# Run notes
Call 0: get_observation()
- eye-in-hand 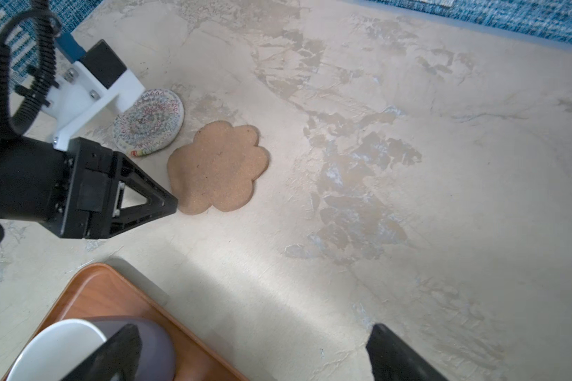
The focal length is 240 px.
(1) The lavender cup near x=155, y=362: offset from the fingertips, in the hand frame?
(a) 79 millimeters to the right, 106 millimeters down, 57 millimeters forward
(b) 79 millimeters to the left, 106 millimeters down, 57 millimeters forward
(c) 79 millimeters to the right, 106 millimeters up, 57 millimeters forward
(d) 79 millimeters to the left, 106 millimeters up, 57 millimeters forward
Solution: b
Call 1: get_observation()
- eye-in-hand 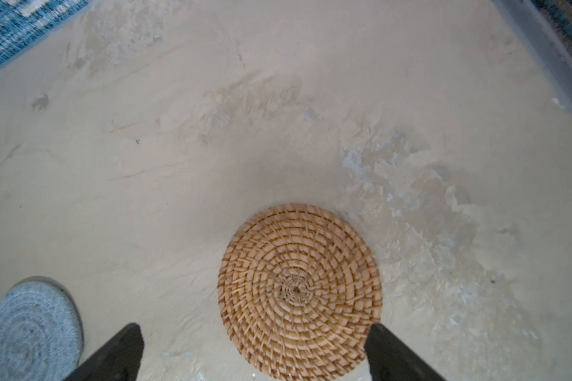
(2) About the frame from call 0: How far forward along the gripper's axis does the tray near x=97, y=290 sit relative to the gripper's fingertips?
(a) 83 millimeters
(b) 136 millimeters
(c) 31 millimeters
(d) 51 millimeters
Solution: b
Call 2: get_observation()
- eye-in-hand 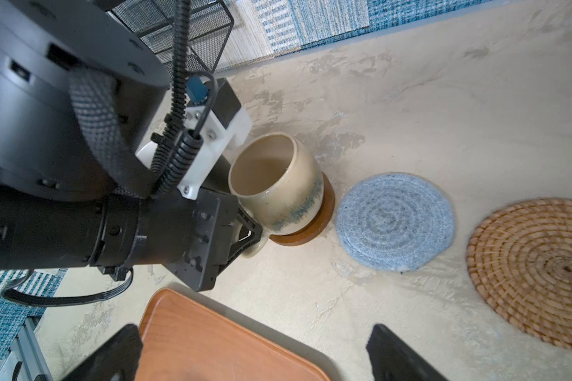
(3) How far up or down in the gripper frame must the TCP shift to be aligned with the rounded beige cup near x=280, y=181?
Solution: 7 millimeters up.
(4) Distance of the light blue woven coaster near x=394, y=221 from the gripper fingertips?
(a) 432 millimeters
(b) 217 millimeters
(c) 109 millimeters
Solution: b
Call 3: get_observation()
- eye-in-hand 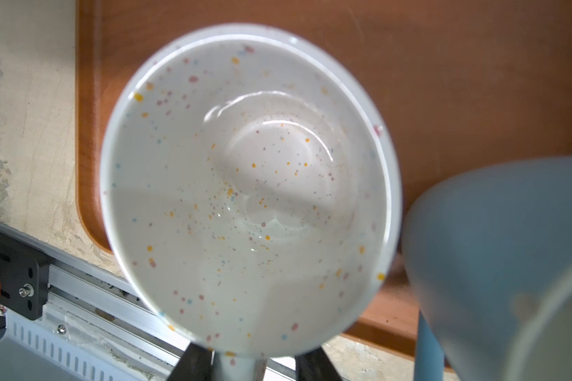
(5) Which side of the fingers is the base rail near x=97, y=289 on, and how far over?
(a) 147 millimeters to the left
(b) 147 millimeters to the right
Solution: a
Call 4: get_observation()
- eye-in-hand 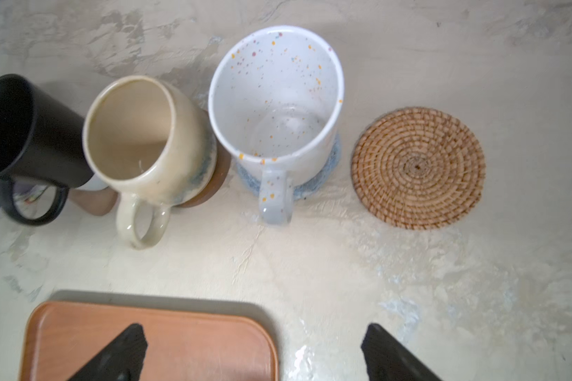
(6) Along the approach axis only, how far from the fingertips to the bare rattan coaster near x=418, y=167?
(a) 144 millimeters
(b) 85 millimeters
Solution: a
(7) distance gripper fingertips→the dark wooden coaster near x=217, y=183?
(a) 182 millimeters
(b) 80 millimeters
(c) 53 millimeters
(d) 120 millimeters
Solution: a
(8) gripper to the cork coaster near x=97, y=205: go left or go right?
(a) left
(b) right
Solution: a
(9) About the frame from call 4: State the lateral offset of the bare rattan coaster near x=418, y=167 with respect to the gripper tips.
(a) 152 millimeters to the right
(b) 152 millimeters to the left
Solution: a
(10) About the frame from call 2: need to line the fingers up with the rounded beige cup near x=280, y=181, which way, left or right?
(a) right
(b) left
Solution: a
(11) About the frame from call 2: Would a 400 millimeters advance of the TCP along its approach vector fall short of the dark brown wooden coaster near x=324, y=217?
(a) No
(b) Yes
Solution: a
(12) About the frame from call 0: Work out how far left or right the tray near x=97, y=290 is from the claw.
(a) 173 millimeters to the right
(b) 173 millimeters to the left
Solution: b
